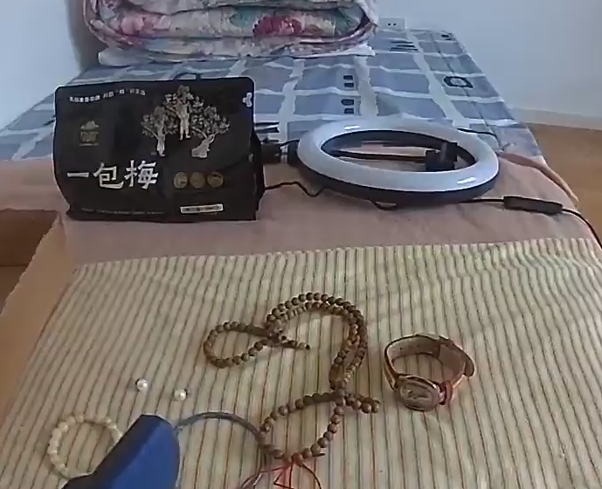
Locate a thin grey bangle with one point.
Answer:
(217, 457)

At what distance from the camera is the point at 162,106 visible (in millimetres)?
544

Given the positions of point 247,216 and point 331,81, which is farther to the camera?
point 331,81

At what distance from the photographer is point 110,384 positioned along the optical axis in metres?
0.380

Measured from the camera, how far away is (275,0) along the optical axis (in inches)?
46.40

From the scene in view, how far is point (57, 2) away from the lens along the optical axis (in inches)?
44.14

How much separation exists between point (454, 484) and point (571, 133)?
1728 mm

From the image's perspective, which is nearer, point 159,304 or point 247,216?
point 159,304

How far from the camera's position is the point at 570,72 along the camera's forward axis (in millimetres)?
1645

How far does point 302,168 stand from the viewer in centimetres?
64.5

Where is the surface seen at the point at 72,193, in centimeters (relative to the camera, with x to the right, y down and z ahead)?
(-26.6, -5.9, 58.1)

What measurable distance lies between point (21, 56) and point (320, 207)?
2.808ft

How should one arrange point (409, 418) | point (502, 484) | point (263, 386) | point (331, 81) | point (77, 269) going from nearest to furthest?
point (502, 484)
point (409, 418)
point (263, 386)
point (77, 269)
point (331, 81)

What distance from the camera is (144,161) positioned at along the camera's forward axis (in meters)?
0.563

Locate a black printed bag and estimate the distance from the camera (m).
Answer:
(155,163), 0.563 m

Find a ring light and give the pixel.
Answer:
(397,168)

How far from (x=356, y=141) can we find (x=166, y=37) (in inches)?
29.52

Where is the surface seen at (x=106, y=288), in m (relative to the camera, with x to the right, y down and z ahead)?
(-0.184, 0.039, 0.481)

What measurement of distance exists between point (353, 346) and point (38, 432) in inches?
9.82

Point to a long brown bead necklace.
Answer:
[357,340]

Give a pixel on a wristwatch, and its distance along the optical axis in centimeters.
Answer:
(423, 372), 37.8 centimeters

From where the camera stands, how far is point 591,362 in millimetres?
368
